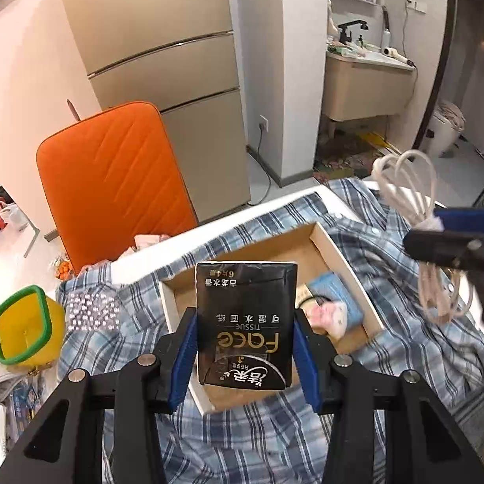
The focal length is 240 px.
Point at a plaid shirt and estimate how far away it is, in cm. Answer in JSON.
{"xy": [265, 448], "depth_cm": 21.2}
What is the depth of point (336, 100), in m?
1.069
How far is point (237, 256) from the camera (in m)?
0.329
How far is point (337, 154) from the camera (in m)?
1.604
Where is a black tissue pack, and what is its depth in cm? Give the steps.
Position in the image: (246, 302)
Edges: (198, 325), (293, 325)
Span in the image = 293 − 198 = 95 px
Real span ≈ 4.0 cm
Depth = focal length × real span ÷ span in the image = 240 × 4.0 ÷ 95 = 10.1 cm
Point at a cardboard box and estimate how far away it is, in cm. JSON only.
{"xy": [309, 247], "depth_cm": 36.0}
